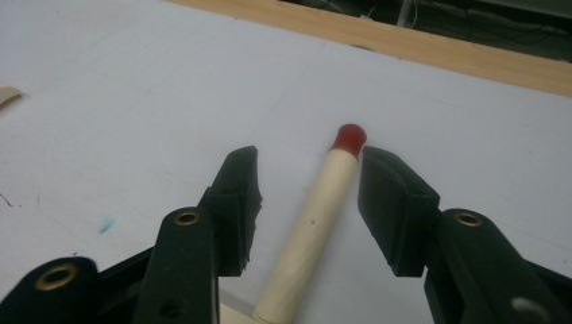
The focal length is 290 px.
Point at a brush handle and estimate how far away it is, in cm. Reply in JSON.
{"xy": [278, 303], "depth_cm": 14.4}
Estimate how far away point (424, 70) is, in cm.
28.1
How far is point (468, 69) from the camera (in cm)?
31.0
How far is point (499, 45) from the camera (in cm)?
148.1
